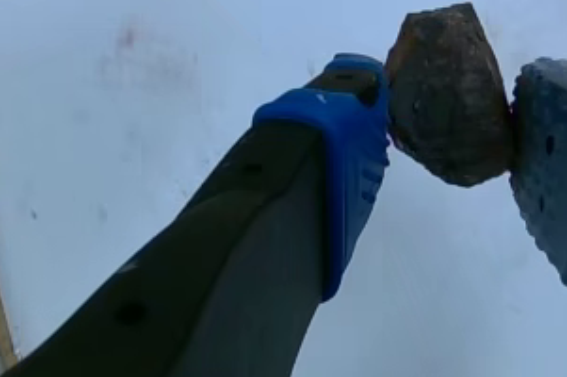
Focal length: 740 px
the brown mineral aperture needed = 2.2 cm.
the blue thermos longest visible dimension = Not in frame.
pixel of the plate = No plate in this image.
